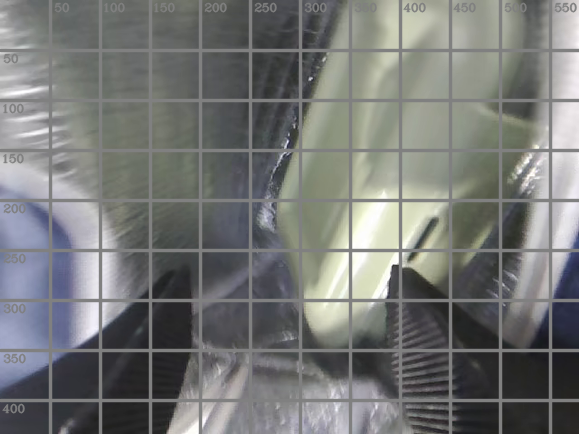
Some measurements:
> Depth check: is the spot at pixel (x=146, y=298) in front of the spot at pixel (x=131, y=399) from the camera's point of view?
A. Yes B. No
B.
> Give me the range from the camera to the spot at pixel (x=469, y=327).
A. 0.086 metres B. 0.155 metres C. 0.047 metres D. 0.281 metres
A.
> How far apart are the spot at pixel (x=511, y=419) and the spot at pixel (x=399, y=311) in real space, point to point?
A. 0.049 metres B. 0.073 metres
A.
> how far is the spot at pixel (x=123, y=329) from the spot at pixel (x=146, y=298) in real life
0.013 metres
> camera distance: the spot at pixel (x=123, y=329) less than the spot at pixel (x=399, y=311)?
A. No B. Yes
B.
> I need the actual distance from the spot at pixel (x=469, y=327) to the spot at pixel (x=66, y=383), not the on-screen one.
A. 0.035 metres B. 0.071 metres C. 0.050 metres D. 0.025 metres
B.
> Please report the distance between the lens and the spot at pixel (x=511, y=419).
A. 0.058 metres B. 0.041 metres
A.
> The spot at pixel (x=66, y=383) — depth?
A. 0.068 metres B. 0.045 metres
A.
